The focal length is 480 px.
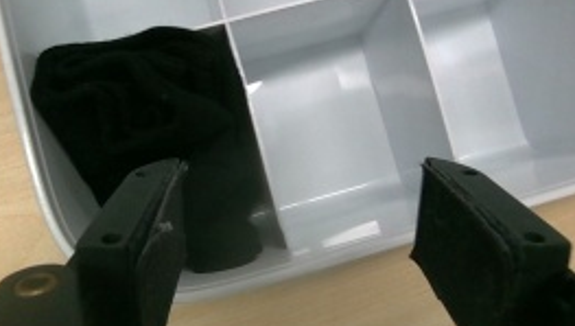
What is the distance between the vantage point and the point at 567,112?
197 millimetres

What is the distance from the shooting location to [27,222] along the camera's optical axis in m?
0.20

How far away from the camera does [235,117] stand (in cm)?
14.5

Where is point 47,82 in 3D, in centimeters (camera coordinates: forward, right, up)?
(12.9, -6.7, 2.3)

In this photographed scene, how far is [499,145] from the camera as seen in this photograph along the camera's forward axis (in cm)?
22.3

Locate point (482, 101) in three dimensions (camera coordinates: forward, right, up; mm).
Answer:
(223, 89, 28)

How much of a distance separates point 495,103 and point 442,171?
5.80 inches

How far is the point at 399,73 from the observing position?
0.19m

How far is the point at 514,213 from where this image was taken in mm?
80

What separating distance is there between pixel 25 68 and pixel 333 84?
0.13 meters

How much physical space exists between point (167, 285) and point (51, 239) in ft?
0.45

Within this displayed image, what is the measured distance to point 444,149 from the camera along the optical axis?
17.0 centimetres

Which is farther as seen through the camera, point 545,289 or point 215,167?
point 215,167

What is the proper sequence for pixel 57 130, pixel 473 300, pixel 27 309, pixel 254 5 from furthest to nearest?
pixel 254 5 > pixel 57 130 > pixel 473 300 > pixel 27 309

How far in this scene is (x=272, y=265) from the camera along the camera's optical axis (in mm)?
137

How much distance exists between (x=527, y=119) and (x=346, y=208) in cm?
9.2

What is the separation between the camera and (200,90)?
13.9 centimetres

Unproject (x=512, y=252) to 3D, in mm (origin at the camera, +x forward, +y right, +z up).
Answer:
(72, 33, -13)

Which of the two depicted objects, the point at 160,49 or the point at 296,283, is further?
the point at 296,283

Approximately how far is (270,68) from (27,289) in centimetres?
16.0

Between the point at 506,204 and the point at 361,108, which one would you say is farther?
the point at 361,108

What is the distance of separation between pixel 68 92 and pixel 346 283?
5.57 inches

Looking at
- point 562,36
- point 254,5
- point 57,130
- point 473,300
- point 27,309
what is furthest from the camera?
point 254,5
